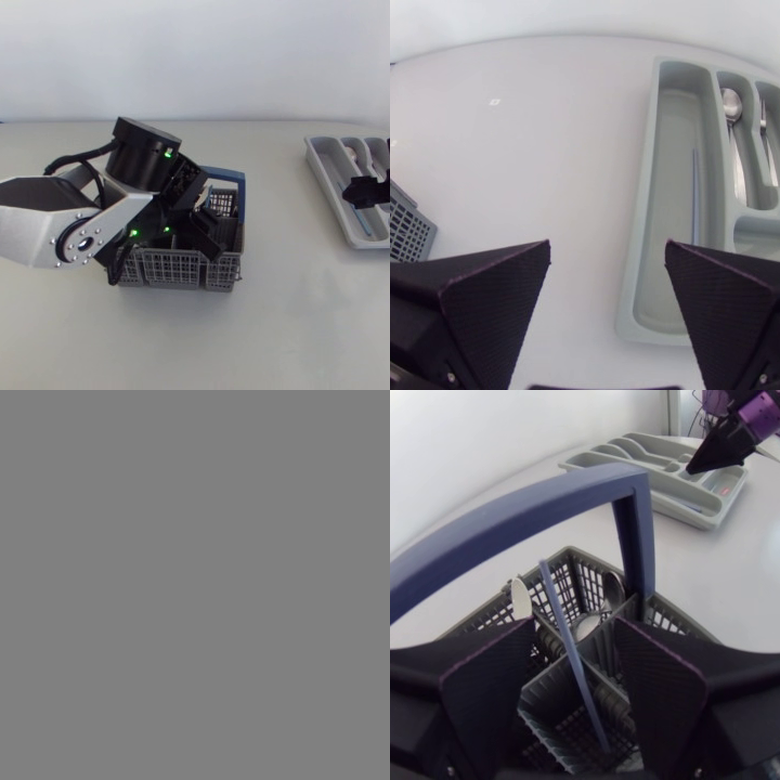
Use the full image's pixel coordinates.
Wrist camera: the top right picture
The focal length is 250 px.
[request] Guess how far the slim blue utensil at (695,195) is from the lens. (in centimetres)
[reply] 25.5 cm
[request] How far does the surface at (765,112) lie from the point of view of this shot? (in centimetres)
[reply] 30.0 cm
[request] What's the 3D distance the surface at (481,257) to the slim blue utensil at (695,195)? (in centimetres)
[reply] 24.2 cm
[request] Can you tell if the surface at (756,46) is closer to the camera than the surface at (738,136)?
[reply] no
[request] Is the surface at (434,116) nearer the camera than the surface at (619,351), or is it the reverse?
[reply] the surface at (619,351)
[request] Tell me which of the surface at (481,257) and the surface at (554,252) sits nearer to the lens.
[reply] the surface at (481,257)
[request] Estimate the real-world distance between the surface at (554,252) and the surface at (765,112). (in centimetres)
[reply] 37.3 cm
